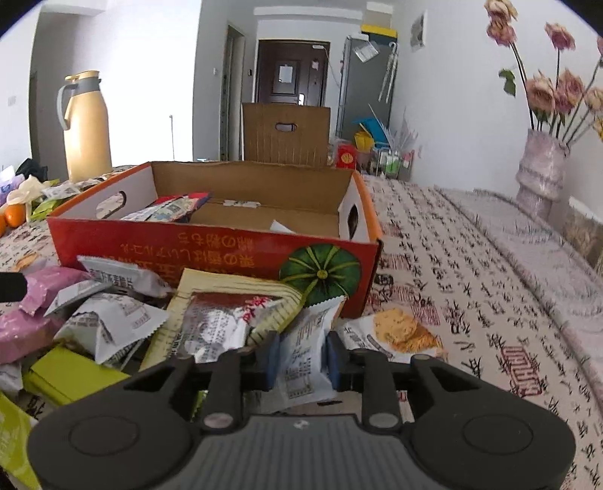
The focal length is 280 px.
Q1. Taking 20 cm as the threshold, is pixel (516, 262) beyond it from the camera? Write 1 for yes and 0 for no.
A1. 1

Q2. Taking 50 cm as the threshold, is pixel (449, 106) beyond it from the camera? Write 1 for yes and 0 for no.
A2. 1

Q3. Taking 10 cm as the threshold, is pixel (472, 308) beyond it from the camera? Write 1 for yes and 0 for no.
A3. 1

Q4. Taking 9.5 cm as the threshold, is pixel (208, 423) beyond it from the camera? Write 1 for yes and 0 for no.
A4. 0

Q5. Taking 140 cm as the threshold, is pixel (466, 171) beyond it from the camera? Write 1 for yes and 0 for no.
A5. 0

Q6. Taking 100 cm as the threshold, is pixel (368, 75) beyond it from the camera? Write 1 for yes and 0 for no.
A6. 1

